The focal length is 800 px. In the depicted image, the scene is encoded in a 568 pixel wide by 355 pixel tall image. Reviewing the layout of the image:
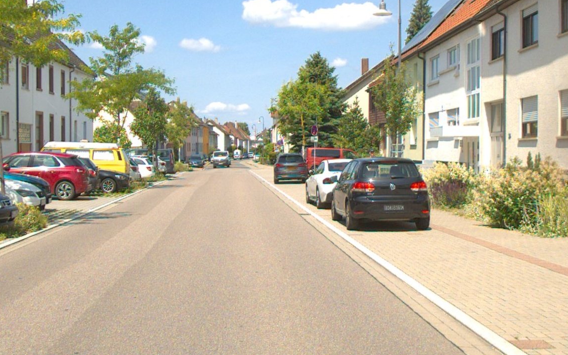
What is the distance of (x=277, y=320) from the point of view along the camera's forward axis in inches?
298

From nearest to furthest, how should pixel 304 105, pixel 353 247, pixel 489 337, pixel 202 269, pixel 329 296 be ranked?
pixel 489 337 → pixel 329 296 → pixel 202 269 → pixel 353 247 → pixel 304 105

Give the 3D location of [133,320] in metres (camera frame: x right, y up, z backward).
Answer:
(-1.40, -1.27, -7.48)

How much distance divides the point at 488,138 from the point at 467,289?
23971mm

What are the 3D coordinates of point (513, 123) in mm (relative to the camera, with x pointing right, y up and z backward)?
(8154, 1821, -28858)

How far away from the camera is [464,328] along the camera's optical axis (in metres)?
7.45

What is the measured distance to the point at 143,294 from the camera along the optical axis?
29.1ft

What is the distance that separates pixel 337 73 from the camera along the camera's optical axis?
3138 inches

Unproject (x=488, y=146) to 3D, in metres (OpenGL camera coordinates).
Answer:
(8.15, 1.16, -32.42)

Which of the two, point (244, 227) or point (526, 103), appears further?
point (526, 103)

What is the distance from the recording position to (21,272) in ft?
35.3

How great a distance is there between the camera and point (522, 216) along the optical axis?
1708cm

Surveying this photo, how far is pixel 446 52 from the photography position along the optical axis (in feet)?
126

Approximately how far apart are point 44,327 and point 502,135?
1029 inches

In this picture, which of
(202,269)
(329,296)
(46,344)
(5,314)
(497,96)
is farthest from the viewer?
(497,96)

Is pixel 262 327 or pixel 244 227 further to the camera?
pixel 244 227

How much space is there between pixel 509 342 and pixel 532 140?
69.9 feet

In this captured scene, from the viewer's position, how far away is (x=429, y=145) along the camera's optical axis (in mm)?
42286

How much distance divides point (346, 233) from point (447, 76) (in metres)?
23.7

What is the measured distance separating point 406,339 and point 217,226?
11.0 m

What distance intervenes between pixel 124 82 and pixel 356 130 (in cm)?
2686

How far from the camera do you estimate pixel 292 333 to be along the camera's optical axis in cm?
708

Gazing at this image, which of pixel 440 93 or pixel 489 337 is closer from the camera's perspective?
pixel 489 337
